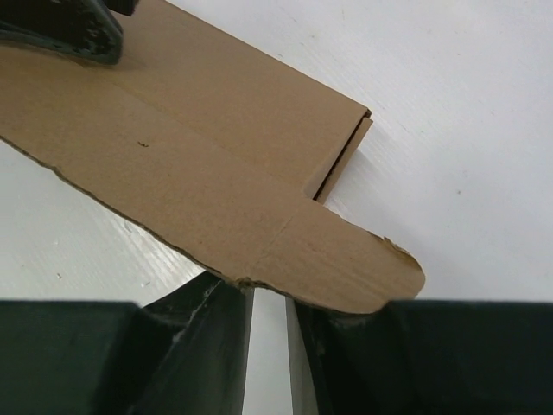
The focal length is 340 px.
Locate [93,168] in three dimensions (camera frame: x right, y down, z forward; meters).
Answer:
(-0.051, -0.010, 0.095)

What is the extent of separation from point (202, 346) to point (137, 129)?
0.259 feet

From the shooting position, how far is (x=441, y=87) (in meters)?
0.226

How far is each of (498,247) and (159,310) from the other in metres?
0.219

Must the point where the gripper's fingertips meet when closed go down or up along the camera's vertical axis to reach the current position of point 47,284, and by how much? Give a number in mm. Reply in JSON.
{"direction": "down", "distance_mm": 35}

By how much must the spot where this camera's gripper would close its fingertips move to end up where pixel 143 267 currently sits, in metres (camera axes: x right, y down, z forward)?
(-0.083, 0.023, 0.074)

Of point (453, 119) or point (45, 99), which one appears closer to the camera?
point (45, 99)

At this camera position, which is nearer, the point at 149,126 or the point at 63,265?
the point at 149,126

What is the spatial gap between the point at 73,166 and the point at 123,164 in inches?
0.50

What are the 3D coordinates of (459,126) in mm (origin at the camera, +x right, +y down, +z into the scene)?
(121, -51, 223)

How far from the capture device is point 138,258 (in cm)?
22.4

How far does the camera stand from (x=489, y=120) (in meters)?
0.223

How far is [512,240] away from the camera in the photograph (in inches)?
8.48

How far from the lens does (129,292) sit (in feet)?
0.729

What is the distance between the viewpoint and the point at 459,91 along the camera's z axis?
0.740 ft

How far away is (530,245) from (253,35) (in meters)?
0.227

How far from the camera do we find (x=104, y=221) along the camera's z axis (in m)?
0.227

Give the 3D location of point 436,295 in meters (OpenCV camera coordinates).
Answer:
(0.101, 0.057, 0.214)

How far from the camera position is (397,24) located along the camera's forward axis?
232mm

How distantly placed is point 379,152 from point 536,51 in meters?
0.125

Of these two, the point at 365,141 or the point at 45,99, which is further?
the point at 365,141

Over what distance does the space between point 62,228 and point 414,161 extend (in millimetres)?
237

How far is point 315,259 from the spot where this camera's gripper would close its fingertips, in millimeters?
62

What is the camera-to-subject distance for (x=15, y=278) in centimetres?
22.6

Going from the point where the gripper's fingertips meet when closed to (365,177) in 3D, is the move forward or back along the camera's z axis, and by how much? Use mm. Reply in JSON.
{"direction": "forward", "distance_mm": 74}
